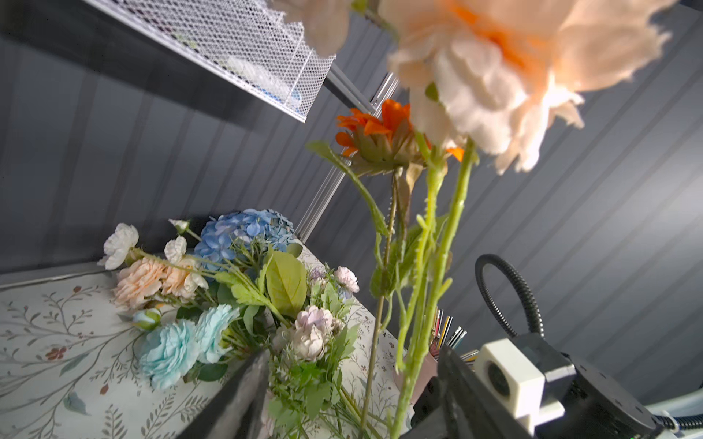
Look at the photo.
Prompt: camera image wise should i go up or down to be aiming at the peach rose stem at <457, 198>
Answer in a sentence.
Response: In the camera picture, the vertical way to aim at the peach rose stem at <457, 198> is up.

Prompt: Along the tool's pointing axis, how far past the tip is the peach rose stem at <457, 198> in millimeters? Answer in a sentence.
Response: The forward distance from the fingertips along the approach axis to the peach rose stem at <457, 198> is 29 mm.

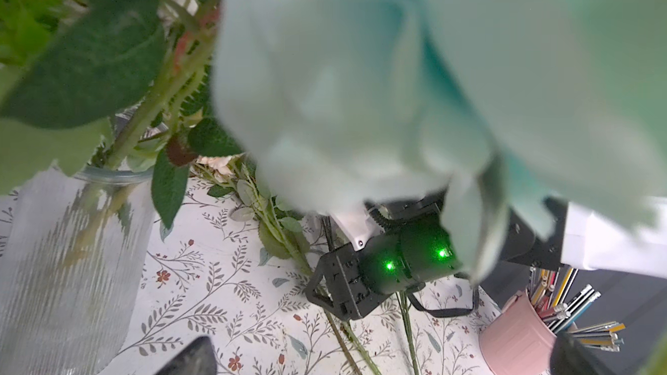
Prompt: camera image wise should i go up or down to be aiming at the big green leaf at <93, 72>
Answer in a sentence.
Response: In the camera picture, the vertical way to aim at the big green leaf at <93, 72> is up.

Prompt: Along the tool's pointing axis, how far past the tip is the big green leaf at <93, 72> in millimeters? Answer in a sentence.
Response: The forward distance from the fingertips along the approach axis to the big green leaf at <93, 72> is 5 mm.

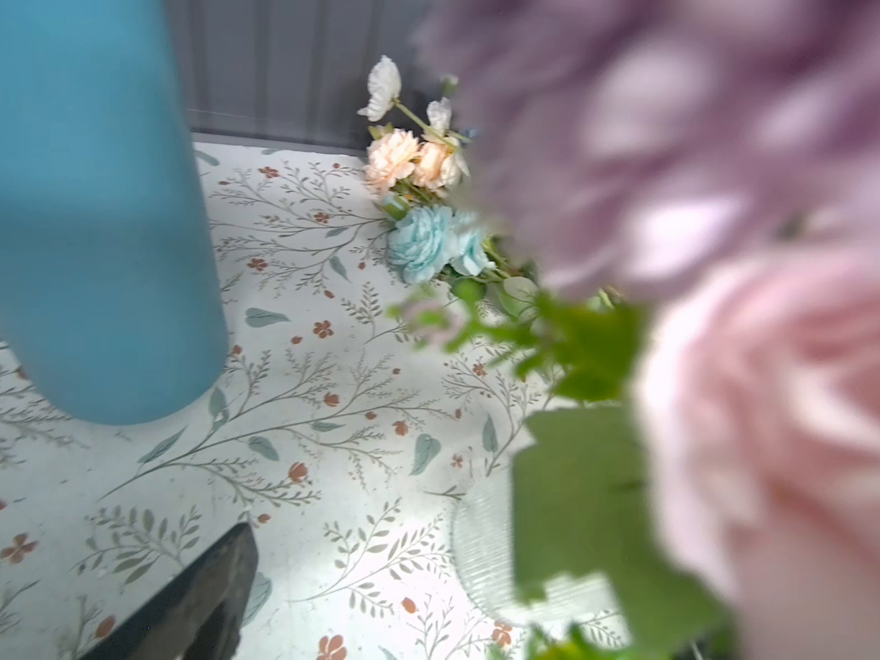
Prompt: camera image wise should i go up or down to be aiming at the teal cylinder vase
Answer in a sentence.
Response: In the camera picture, the vertical way to aim at the teal cylinder vase is up.

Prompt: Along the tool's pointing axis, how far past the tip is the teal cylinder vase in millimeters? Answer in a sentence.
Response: The forward distance from the fingertips along the approach axis to the teal cylinder vase is 60 mm.

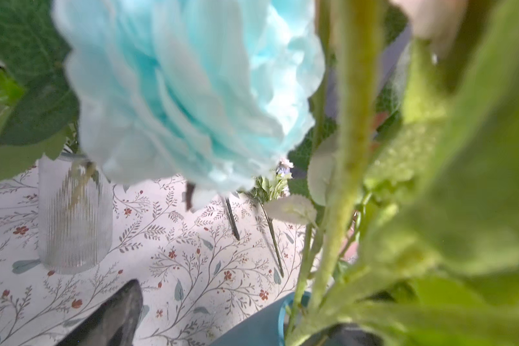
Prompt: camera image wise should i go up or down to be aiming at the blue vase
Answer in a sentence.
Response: In the camera picture, the vertical way to aim at the blue vase is down.

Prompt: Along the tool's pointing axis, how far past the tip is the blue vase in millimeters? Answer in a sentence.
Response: The forward distance from the fingertips along the approach axis to the blue vase is 41 mm.

